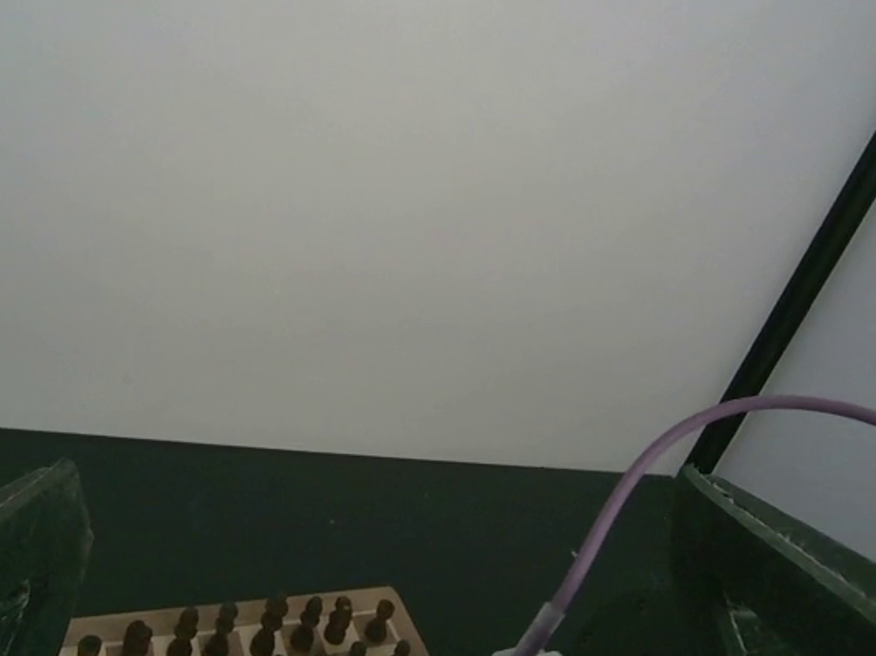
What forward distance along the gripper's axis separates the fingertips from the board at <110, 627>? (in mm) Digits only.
222

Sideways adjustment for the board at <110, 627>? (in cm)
18.5 left

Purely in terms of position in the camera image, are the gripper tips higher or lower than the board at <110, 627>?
higher

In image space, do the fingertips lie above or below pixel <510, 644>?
above

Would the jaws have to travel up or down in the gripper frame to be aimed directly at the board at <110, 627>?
down

